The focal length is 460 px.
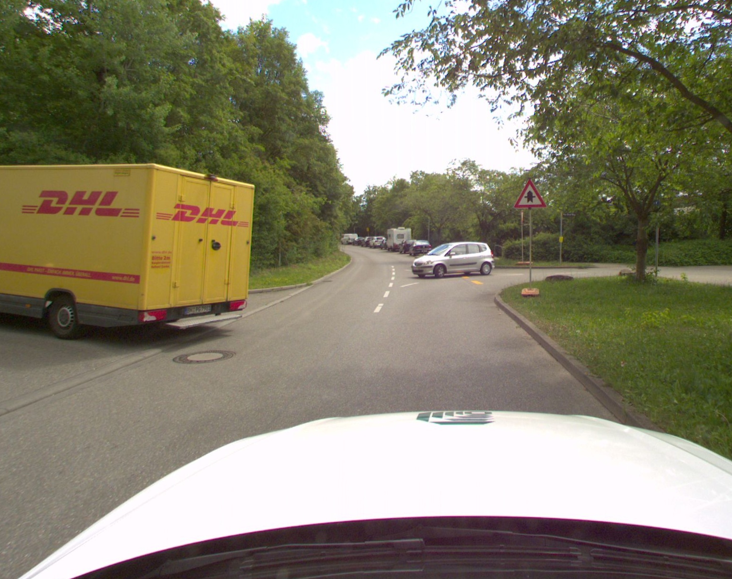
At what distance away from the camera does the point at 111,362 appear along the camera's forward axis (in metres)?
6.86

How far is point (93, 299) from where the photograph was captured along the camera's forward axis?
25.4 ft

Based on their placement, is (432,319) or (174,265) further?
(432,319)

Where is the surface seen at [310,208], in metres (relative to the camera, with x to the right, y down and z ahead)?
(-2.60, -4.04, 23.57)

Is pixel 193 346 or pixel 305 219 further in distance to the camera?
pixel 305 219

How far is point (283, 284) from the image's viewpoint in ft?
52.5

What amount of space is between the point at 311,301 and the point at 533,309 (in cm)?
612

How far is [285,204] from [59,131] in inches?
282

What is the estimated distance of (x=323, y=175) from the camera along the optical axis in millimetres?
25371

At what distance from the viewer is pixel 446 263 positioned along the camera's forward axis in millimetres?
19376

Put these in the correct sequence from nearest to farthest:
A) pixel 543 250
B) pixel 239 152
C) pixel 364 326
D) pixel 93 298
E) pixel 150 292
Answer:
pixel 150 292 < pixel 93 298 < pixel 364 326 < pixel 239 152 < pixel 543 250

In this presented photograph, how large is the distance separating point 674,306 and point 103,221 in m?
10.5

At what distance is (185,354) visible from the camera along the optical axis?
24.0 feet

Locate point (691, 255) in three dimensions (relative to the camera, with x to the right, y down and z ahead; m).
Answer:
(17.12, -1.64, 21.57)

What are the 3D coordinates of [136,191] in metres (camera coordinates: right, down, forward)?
(-3.23, -1.44, 7.26)

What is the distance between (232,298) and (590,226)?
25.1 metres

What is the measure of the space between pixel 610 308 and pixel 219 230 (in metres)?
7.30

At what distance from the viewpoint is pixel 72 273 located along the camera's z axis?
7991 millimetres

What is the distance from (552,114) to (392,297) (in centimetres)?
841

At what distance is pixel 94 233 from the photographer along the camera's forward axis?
7.76m

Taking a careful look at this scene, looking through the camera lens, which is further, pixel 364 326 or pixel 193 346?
pixel 364 326

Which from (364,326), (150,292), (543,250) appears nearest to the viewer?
(150,292)

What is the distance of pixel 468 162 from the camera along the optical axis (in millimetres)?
25544
